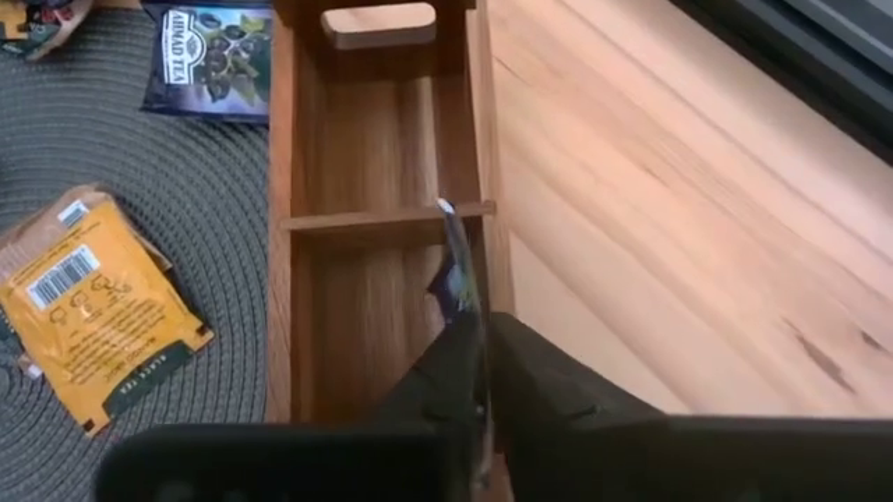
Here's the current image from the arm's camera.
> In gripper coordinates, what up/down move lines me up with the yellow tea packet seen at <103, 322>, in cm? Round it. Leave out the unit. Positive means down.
4
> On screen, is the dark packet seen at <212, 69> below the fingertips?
no
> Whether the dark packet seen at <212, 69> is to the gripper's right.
no
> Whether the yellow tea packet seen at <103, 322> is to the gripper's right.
no
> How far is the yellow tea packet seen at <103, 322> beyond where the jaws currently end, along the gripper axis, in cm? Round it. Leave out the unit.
7
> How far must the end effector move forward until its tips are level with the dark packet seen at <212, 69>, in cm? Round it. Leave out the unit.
12
